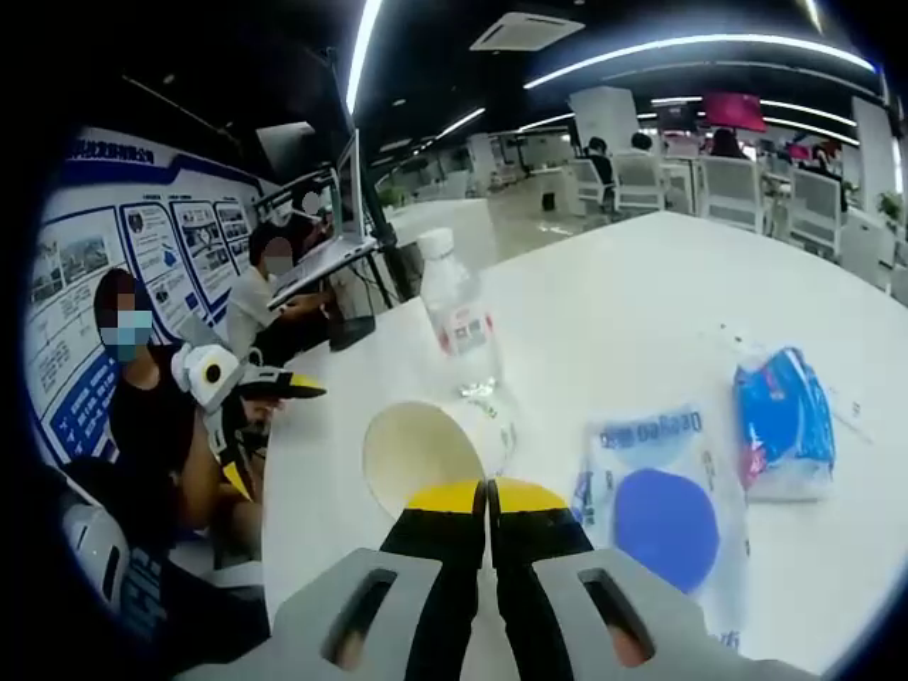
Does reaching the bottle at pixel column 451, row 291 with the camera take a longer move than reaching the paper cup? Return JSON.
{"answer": "yes"}
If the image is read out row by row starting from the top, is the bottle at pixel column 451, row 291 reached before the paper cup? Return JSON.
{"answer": "yes"}
